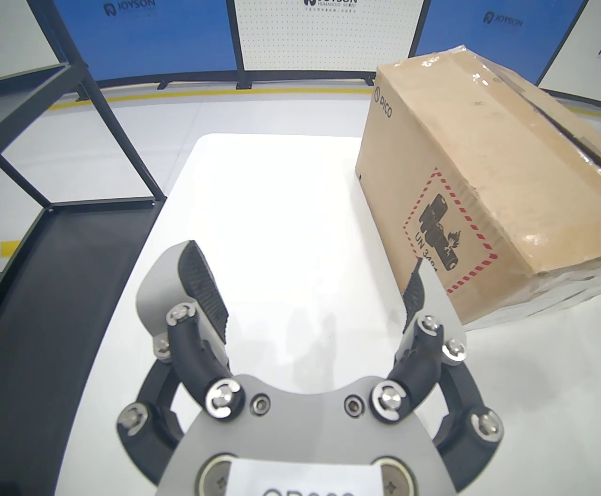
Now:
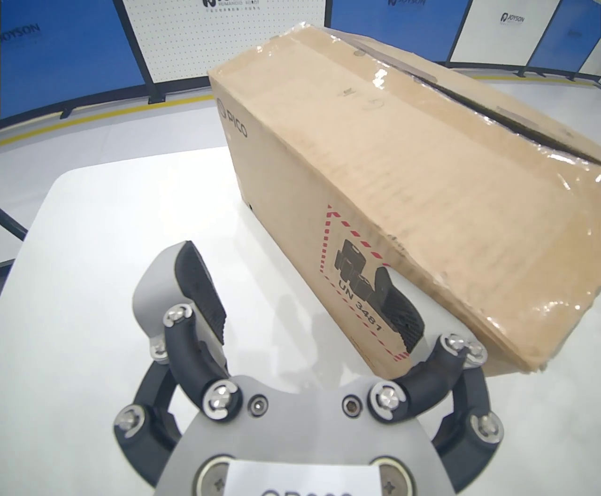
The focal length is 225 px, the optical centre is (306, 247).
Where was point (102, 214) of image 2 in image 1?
[239, 173]
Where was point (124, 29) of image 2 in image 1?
[230, 17]
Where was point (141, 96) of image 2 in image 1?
[231, 81]
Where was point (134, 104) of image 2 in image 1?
[222, 87]
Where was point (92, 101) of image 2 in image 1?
[189, 79]
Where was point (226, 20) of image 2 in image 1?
[322, 20]
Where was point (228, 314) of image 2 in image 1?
[344, 269]
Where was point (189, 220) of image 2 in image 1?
[310, 191]
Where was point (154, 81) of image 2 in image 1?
[245, 68]
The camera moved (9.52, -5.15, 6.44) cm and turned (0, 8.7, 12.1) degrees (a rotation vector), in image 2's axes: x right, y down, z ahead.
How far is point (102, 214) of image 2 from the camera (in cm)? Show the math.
Match in image 1: (239, 173)
Lens distortion: too large to triangulate
Estimated depth ≈ 31.3 cm
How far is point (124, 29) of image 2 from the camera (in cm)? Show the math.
Match in image 1: (230, 17)
Lens distortion: too large to triangulate
Estimated depth ≈ 136.5 cm
